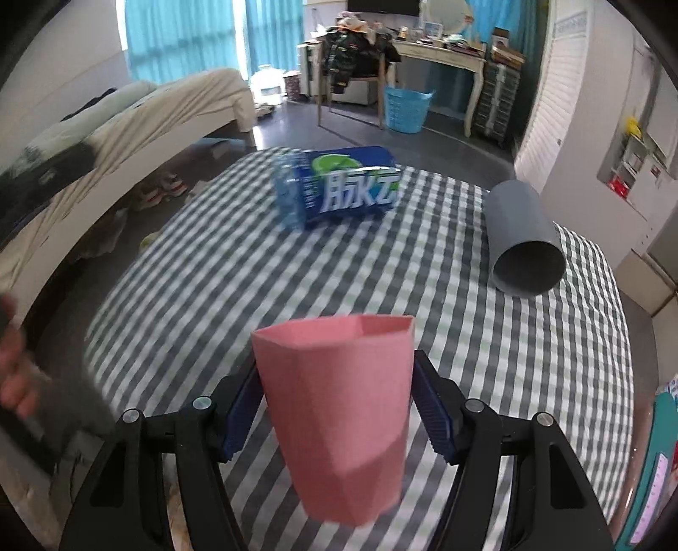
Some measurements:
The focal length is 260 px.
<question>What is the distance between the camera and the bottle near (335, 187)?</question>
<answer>21.0 centimetres</answer>
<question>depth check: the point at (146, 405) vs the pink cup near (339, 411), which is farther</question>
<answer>the point at (146, 405)</answer>
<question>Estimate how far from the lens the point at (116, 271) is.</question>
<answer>89.6 centimetres</answer>
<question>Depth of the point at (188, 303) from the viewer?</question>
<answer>20.0 centimetres</answer>
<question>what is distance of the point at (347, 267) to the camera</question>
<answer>22.2 centimetres</answer>
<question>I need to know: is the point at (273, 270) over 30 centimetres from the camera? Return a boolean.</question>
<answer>false</answer>
